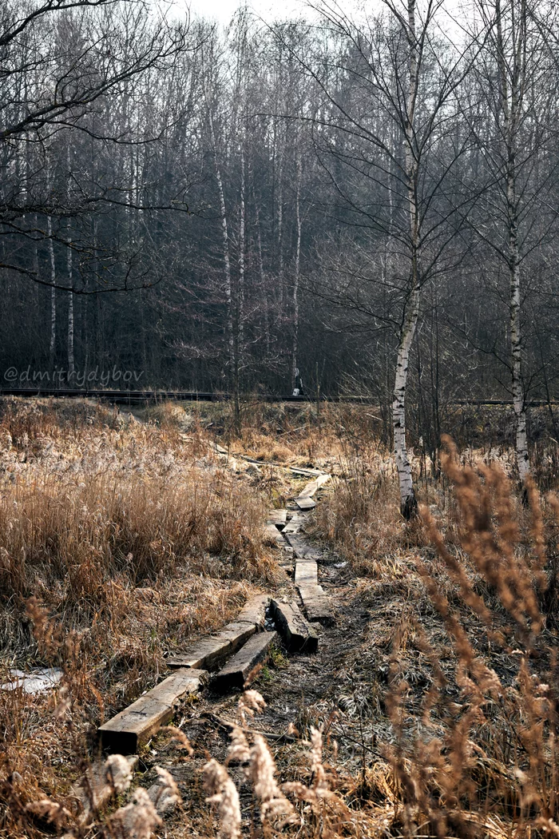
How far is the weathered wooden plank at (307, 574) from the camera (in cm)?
649.6
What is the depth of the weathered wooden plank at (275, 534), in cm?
777.3
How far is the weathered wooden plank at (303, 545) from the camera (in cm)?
752.3
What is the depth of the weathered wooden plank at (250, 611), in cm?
530.1
